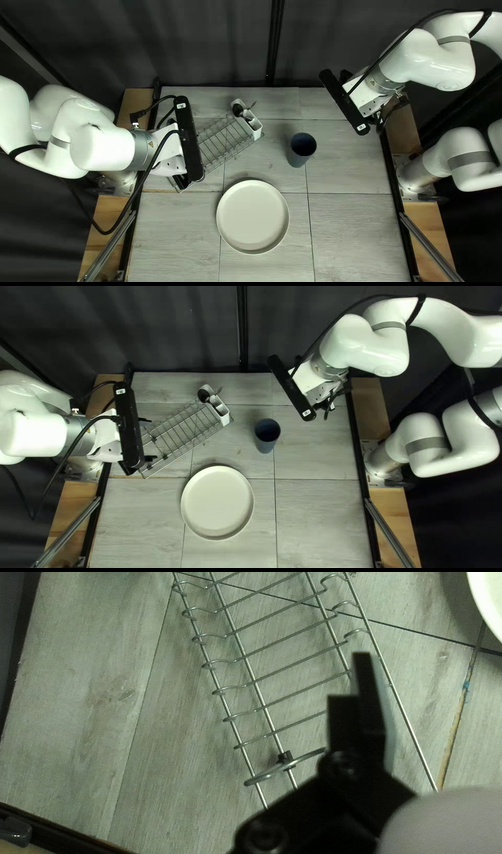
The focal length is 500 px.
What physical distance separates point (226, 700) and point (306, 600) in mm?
130

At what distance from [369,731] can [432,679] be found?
1.220 feet

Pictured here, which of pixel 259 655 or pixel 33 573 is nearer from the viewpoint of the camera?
pixel 259 655

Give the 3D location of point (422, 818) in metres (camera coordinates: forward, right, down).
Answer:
(0.075, 0.026, 0.016)

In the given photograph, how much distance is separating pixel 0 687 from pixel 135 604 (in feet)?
0.646

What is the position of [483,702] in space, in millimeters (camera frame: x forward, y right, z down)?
(436, 211, -9)

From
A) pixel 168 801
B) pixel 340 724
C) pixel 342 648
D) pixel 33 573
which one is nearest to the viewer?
pixel 340 724

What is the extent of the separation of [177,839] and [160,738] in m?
0.106

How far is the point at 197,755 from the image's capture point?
1.754 ft

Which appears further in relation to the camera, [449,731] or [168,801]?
[168,801]

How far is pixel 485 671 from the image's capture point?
0.434m

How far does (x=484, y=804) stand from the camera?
0.246 feet

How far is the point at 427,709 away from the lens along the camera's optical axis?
1.488ft

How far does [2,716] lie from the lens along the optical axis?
0.625 meters

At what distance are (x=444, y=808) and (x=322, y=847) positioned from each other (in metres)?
0.033

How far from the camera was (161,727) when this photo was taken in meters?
0.547

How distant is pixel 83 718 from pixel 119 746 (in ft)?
0.174

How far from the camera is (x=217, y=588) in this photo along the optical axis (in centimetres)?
51.1

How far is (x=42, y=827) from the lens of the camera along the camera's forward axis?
0.593m

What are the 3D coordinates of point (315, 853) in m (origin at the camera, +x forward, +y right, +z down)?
(0.102, 0.013, 0.028)

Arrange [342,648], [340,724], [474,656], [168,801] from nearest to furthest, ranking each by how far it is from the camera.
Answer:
[340,724]
[474,656]
[342,648]
[168,801]

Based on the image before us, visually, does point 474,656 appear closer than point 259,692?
Yes

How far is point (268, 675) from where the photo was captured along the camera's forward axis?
0.501 metres
